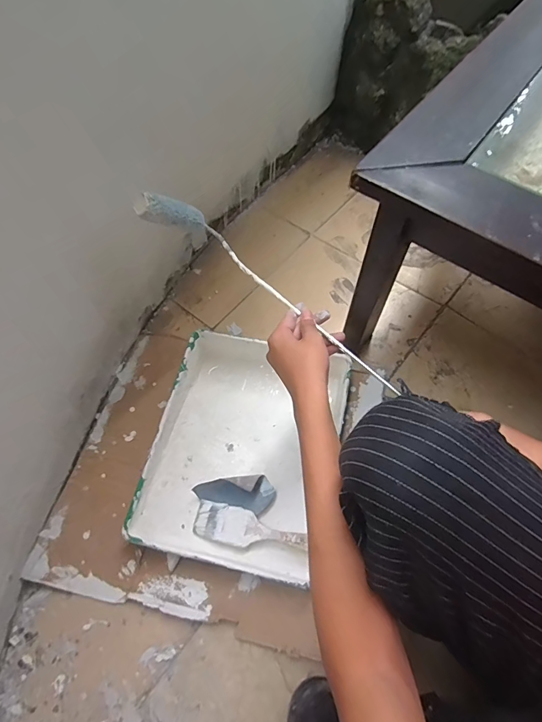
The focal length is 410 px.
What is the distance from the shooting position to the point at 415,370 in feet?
2.482

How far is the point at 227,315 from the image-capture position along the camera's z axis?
0.837 meters

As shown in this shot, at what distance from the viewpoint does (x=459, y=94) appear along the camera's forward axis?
1.648ft

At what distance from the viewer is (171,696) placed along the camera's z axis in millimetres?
523

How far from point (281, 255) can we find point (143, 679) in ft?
2.563

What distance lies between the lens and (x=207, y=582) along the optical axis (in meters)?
0.583

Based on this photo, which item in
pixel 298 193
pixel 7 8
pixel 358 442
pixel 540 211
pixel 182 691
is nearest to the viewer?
pixel 358 442

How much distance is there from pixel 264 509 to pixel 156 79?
79.6 centimetres

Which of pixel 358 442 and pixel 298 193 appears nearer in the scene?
pixel 358 442

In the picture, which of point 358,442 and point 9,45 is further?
point 9,45

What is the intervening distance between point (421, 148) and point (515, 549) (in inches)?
16.15

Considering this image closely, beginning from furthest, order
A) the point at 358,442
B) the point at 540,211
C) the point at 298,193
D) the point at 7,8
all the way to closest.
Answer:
1. the point at 298,193
2. the point at 7,8
3. the point at 540,211
4. the point at 358,442

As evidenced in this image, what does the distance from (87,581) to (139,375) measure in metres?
0.341

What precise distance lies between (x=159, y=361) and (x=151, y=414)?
110mm

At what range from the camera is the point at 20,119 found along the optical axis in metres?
0.749

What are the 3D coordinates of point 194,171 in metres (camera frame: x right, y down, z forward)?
(-0.159, -0.394, 0.847)

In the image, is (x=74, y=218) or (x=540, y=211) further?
(x=74, y=218)

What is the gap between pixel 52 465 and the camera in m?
0.622

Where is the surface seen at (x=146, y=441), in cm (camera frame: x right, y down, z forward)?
(-21.4, 13.8, 70.1)

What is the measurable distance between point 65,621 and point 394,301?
774 mm

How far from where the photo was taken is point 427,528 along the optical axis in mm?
267

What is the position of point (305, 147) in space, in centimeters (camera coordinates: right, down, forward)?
(9.0, -55.4, 105.9)

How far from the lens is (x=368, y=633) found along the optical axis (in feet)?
1.011
